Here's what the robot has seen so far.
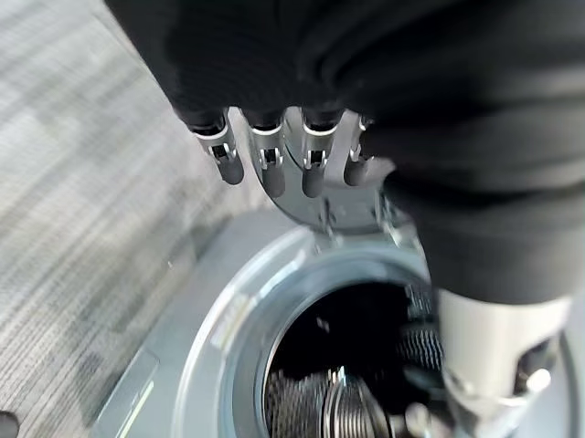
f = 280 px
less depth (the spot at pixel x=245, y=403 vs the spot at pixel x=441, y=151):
The spot at pixel x=441, y=151.
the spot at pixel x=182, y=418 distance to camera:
36.9 cm.
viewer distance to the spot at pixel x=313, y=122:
12.9 cm.
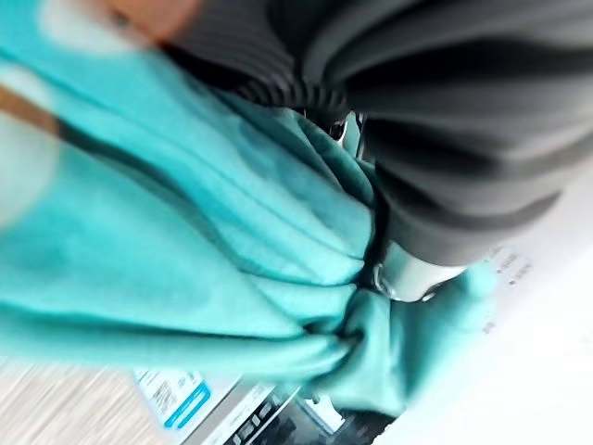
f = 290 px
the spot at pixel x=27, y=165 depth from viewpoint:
6.3 cm.
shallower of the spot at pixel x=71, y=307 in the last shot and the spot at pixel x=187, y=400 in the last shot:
The spot at pixel x=71, y=307 in the last shot.
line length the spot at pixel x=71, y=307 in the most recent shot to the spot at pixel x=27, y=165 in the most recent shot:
3.3 cm.
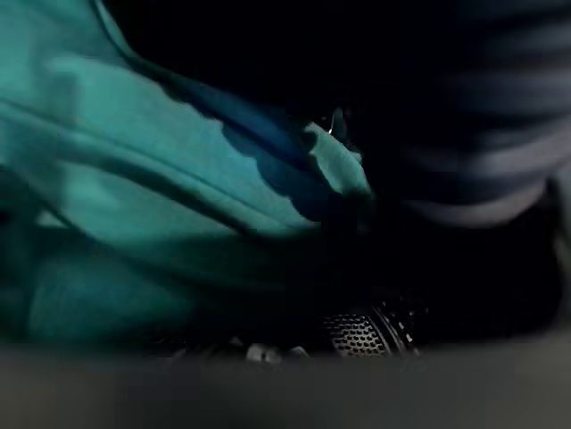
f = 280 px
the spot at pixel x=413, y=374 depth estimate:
4.2 cm.
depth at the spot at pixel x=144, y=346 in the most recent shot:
7.1 cm.
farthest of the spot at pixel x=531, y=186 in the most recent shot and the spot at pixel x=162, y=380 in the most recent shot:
The spot at pixel x=531, y=186 in the most recent shot.
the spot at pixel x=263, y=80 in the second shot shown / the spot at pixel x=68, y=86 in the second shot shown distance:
4.6 cm.
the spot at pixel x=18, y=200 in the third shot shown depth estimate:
7.7 cm.
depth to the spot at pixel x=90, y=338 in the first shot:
47.3 cm.
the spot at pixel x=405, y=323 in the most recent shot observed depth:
7.8 cm.
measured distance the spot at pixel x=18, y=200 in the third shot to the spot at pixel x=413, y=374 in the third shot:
10.6 cm.
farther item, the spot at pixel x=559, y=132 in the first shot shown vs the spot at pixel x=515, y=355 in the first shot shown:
The spot at pixel x=515, y=355 in the first shot shown.
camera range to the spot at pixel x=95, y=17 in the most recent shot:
8.9 cm.
